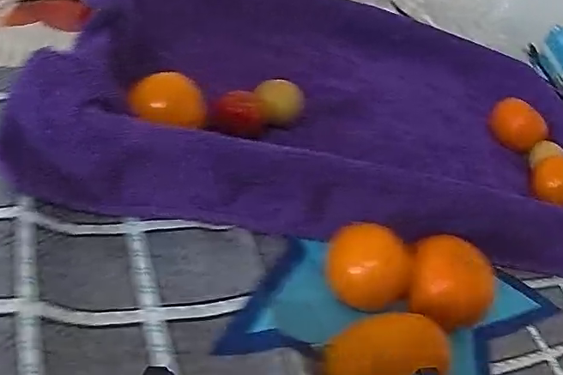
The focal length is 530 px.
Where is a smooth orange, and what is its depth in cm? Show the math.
Location: (366, 258)
Edges: (326, 263), (410, 270)
Apparent span = sqrt((410 - 326)^2 + (270 - 263)^2) = 84 px
Physical span: about 3.1 cm
Distance = focal length * physical span / apparent span = 530 * 3.1 / 84 = 19.6 cm
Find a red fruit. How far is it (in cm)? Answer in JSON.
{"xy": [237, 111], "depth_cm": 23.0}
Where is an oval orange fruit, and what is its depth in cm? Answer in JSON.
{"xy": [375, 355], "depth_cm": 15.9}
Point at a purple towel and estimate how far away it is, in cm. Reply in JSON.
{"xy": [389, 142], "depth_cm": 28.3}
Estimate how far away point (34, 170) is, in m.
0.169
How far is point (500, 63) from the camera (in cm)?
39.0
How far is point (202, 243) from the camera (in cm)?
19.3
